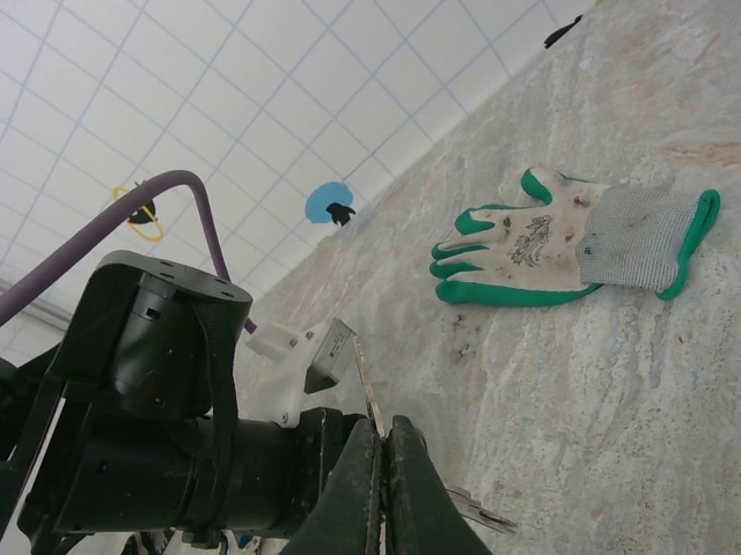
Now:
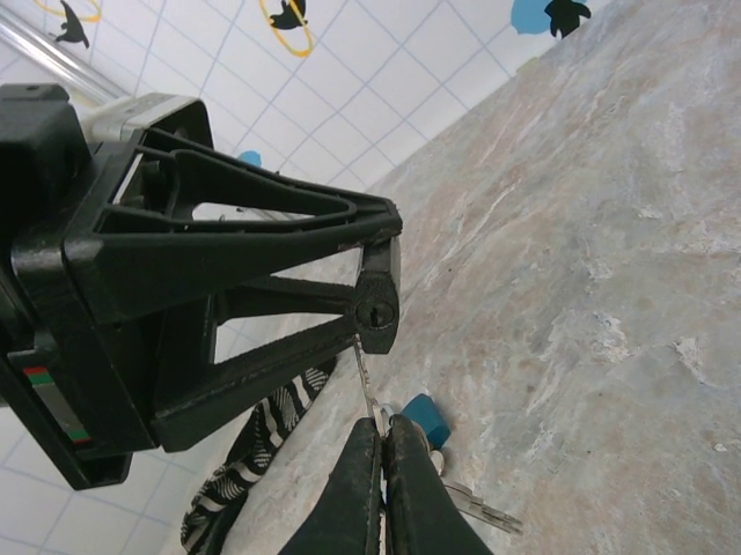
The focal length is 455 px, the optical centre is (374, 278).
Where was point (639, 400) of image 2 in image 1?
hidden
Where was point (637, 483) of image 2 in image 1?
hidden
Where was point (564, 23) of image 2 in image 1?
[340, 217]
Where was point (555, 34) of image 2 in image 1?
[336, 223]
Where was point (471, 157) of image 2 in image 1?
[287, 313]
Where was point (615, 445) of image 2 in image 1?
hidden
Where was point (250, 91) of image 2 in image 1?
hidden
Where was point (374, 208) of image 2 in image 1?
moved
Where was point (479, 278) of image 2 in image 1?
hidden
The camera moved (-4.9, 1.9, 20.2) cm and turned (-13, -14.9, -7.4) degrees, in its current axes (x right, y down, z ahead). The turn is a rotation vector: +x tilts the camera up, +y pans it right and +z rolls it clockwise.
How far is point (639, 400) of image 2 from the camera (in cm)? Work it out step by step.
Same point in image 1: hidden, so can't triangulate
Depth ≈ 19.4 cm
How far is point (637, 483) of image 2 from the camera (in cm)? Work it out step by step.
Same point in image 1: hidden, so can't triangulate
Depth ≈ 17.7 cm
